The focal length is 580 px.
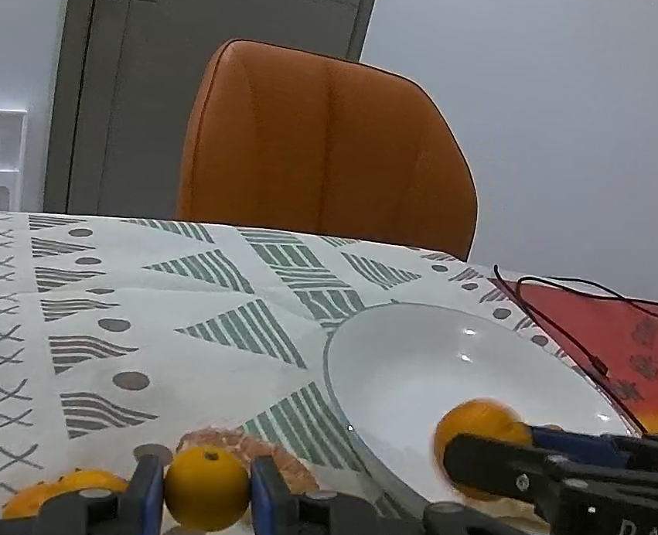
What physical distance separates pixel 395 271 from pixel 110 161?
1.297 meters

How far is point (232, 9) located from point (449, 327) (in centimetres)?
143.1

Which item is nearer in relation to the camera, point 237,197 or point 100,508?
point 100,508

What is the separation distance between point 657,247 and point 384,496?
2.813 feet

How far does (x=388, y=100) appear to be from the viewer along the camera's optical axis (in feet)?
2.738

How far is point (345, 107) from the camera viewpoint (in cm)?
80.7

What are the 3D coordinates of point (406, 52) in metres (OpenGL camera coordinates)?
(0.238, 0.609, -1.550)

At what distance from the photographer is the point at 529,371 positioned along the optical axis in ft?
1.218

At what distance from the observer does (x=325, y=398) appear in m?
0.317

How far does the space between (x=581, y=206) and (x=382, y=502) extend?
955mm

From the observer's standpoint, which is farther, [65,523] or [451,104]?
[451,104]

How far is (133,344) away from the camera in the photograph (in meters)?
0.297

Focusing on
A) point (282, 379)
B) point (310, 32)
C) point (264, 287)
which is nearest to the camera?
point (282, 379)

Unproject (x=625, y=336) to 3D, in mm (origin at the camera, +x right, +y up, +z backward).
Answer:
(352, -69, -607)

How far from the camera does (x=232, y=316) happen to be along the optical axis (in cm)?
36.1

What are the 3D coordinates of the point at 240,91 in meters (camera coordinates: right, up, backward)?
(-0.101, 0.216, -0.677)

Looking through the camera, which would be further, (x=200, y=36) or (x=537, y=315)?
(x=200, y=36)

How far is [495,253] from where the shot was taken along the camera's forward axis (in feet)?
4.128

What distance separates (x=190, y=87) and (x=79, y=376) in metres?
1.472

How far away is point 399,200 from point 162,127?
0.993 m

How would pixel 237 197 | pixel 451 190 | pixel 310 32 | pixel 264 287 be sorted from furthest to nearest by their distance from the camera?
pixel 310 32 > pixel 451 190 > pixel 237 197 > pixel 264 287

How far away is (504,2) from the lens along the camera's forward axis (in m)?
1.211

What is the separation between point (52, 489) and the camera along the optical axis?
16.9 centimetres
